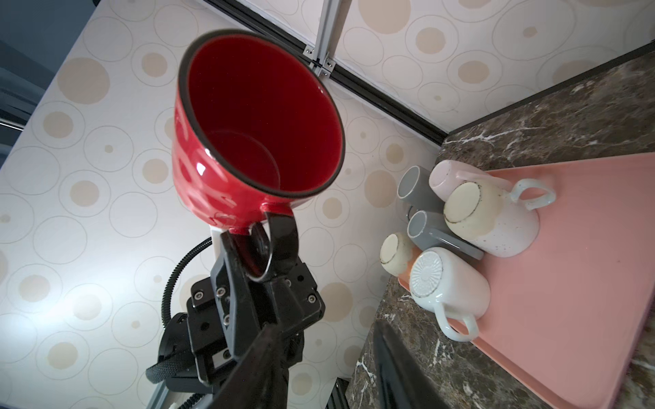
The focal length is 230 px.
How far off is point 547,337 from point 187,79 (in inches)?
15.92

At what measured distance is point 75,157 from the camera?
0.539 metres

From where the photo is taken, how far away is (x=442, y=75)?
522 millimetres

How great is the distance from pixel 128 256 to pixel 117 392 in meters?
0.303

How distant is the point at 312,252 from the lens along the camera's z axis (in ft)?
2.111

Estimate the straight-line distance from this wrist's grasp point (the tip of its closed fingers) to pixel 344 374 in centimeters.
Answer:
69.6

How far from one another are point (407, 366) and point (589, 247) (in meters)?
0.340

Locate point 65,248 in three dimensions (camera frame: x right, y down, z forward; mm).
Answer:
(-608, 102, 532)

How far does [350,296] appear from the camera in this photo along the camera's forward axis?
2.176ft

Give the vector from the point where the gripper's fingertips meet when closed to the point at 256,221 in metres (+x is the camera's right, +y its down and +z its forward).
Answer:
(-0.039, -0.040, 0.035)

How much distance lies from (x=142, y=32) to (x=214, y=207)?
2.410 feet

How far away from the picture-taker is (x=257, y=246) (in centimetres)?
13.6

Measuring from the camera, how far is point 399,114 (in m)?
0.675

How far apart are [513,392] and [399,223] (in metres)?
0.452

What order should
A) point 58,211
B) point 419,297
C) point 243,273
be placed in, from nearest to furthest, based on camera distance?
point 243,273 < point 419,297 < point 58,211

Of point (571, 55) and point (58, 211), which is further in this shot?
point (58, 211)

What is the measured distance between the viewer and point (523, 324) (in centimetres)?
29.2

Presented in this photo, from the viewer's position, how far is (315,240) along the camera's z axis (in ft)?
2.118

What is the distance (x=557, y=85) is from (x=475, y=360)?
1.497ft

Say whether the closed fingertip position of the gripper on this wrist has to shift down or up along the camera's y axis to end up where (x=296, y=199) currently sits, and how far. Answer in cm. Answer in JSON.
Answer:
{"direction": "up", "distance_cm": 5.2}

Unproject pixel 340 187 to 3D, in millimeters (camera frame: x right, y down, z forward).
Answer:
(40, -40, 665)

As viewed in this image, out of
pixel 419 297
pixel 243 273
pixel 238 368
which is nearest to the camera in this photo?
pixel 238 368

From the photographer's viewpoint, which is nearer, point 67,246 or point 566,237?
point 566,237

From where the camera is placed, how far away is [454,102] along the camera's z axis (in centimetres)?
57.7

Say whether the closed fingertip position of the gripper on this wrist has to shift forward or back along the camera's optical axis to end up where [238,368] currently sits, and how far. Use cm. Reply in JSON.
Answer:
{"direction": "back", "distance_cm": 2.6}

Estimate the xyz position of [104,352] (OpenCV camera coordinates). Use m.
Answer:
(-0.528, 0.335, 0.543)

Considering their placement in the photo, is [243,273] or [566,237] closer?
[243,273]
